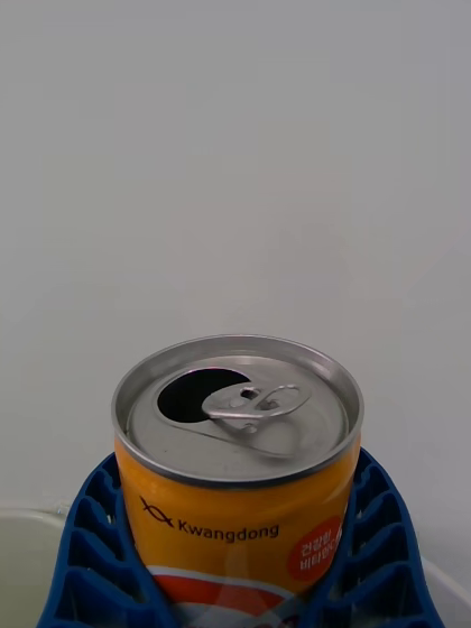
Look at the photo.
- For this image, determine the depth of pixel 284,19.
- about 18.3 centimetres
- I'd like to know the distance between pixel 71,201 and pixel 416,439.
- about 22.3 centimetres
- Taking depth into account, what's the distance between pixel 284,19 and pixel 436,389?
- about 19.3 centimetres
- How far away from the viewer does pixel 416,439 sit?
- about 24.6 centimetres
- what depth is pixel 436,389 at
- about 23.3 centimetres
- What depth does the camera see pixel 30,283 at?
- about 23.7 centimetres
- For this image, determine the depth of pixel 71,201.
- about 21.7 centimetres
- Out of pixel 5,480 and pixel 126,273, which one is the farther away?
- pixel 5,480
